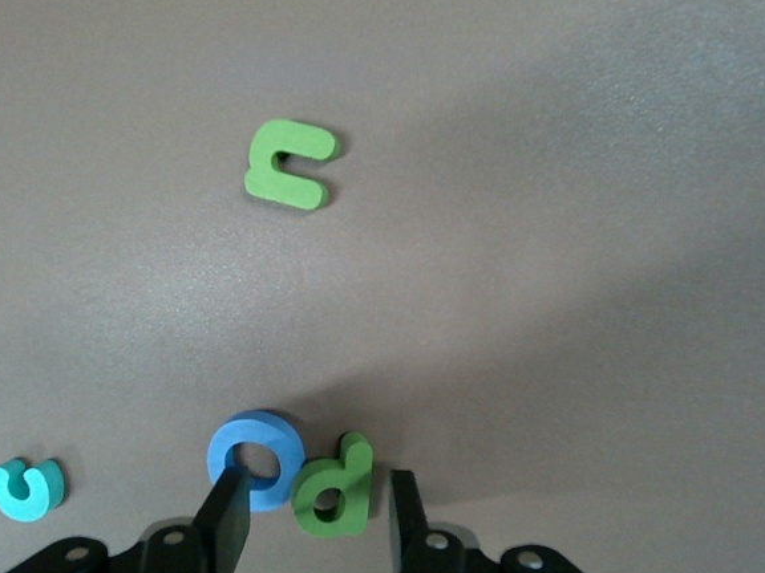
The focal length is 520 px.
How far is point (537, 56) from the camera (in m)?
0.139
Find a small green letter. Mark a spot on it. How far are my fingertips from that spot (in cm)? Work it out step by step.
Where the fingertips would meet: pixel (317, 511), depth ≈ 16.4 cm
Small green letter: pixel (347, 474), depth ≈ 16.1 cm
Ahead = object depth - fingertip depth = 16.1 - 16.4 = -0.3 cm
Right of the fingertips ≈ 1.0 cm
Down from the fingertips ≈ -1.3 cm
Straight-line distance = sqrt(ahead^2 + right^2 + down^2) = sqrt((-0.3)^2 + 1.0^2 + (-1.3)^2) = 1.7 cm
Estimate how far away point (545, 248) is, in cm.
14.8
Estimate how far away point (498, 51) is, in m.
0.140
